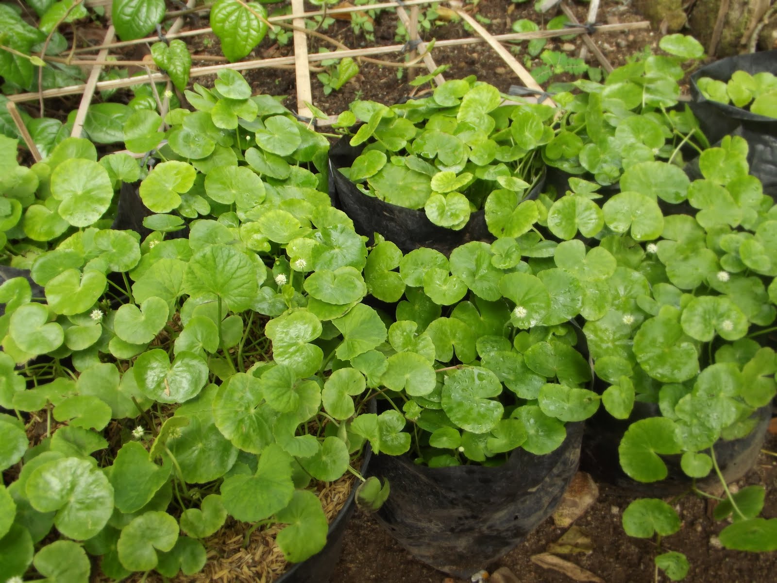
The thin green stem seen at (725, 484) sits 63.5 centimetres from the camera.
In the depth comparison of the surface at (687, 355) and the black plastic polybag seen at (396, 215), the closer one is the surface at (687, 355).
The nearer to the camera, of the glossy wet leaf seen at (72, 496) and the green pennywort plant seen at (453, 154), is the glossy wet leaf.
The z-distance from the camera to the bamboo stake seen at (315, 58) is 102.3 centimetres.
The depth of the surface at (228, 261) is 63.4 centimetres.
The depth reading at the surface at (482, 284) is 71.6 centimetres.
